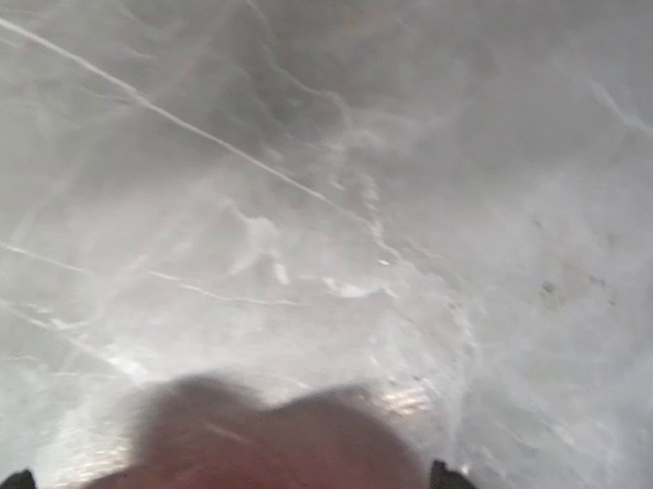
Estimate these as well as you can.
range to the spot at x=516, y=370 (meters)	0.193
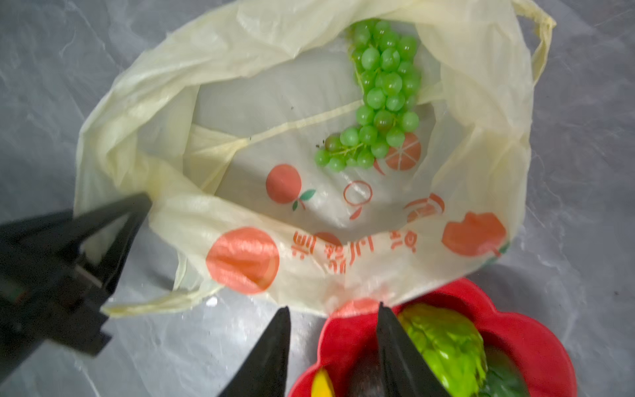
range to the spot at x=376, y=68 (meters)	0.224
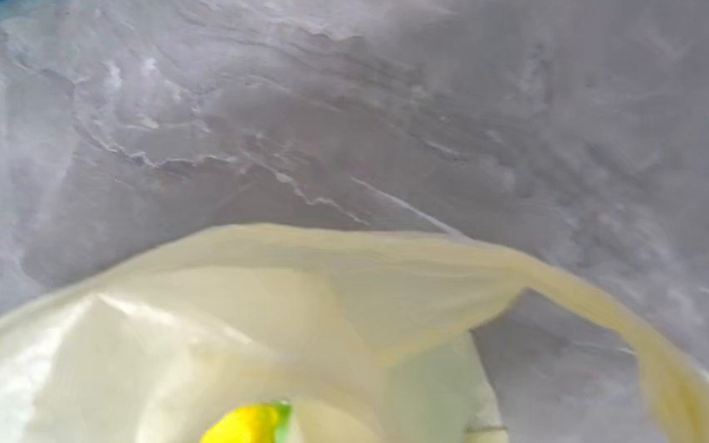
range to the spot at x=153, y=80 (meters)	0.389
